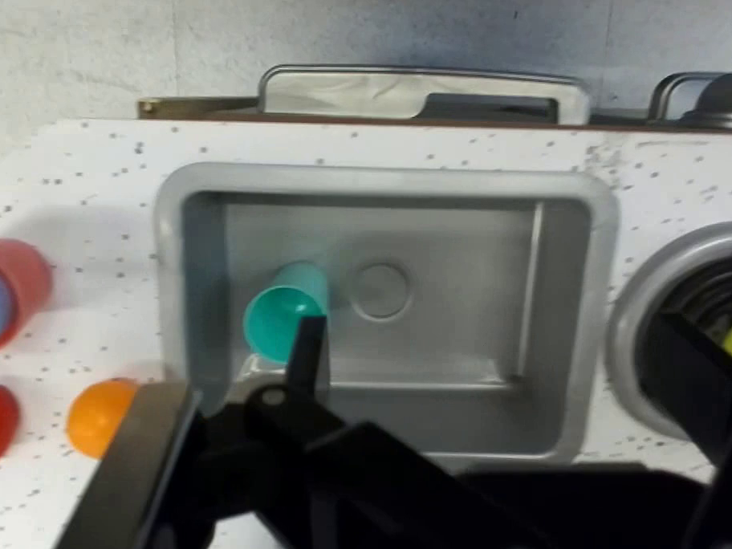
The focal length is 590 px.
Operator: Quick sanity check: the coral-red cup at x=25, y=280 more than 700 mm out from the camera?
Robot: No.
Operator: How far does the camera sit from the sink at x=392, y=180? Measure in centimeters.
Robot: 31.9 cm.
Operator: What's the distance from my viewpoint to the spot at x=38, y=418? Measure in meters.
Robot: 0.367 m.
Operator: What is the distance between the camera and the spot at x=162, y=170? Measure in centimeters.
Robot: 32.3 cm.
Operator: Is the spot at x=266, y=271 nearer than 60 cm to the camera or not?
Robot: Yes.
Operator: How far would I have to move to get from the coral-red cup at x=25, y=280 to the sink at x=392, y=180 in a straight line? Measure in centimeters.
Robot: 19.9 cm.
